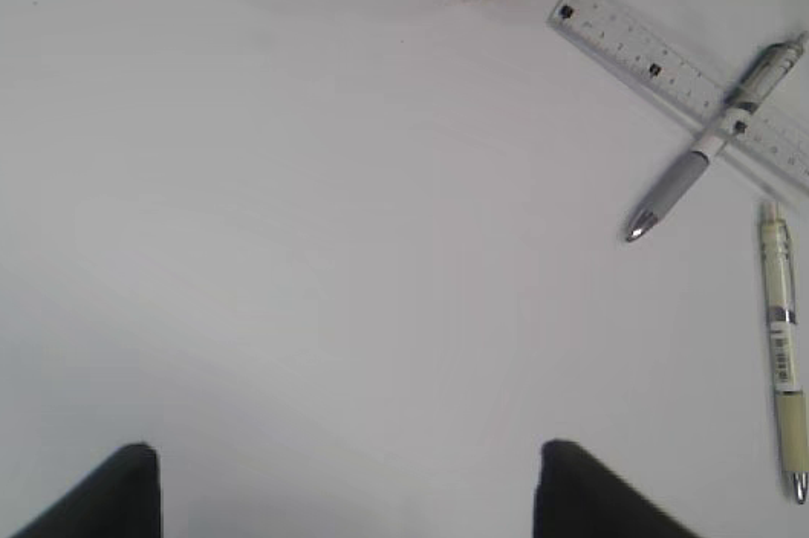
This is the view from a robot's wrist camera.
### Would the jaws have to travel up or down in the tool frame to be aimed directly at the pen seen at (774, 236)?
down

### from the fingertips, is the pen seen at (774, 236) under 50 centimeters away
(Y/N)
Y

